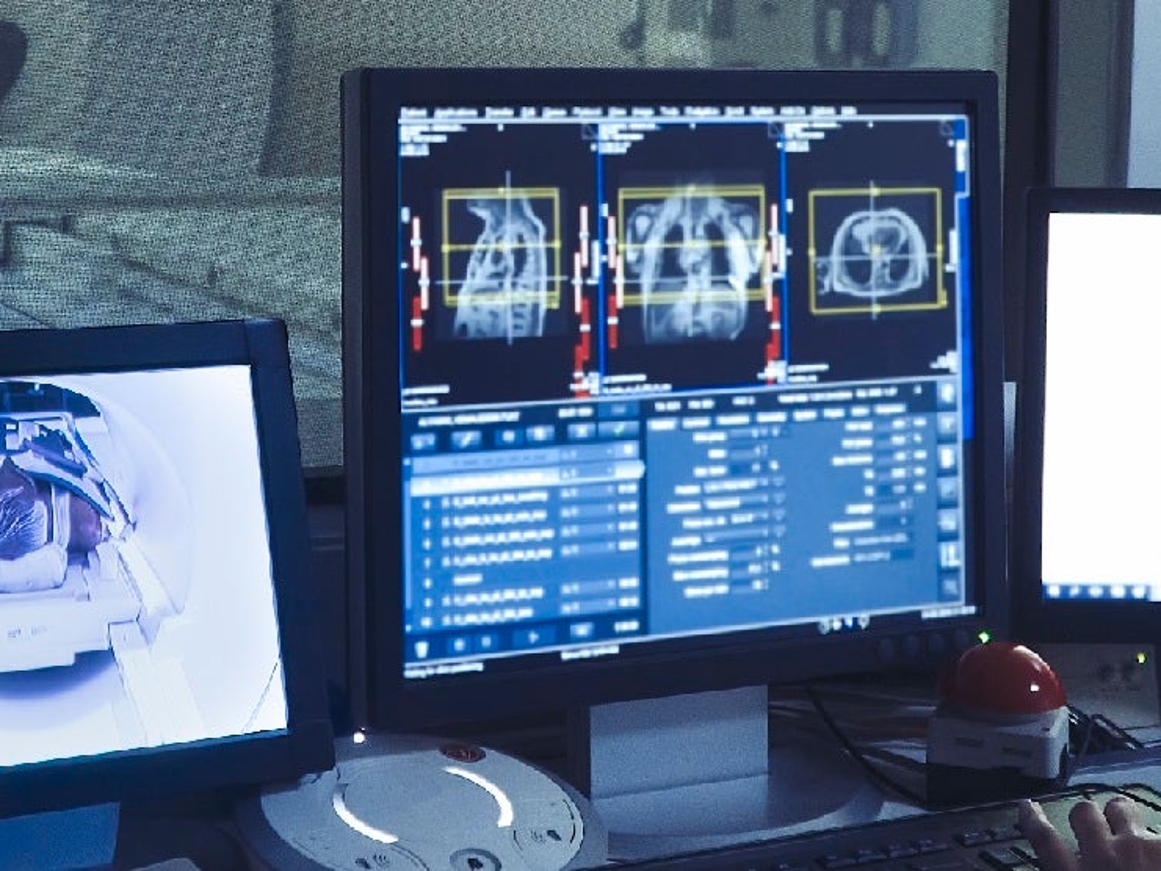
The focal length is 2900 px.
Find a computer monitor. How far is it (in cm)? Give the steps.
Pixel: (663, 381)
Opposite edges: (351, 552), (995, 199)
Size in the image = sqrt((995 - 351)^2 + (552 - 199)^2) = 734 px
True size: about 41.0 cm
Distance = focal length * true size / size in the image = 2900 * 41.0 / 734 = 162.0 cm
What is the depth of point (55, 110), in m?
1.744
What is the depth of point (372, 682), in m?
1.580
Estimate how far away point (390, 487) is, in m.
1.570
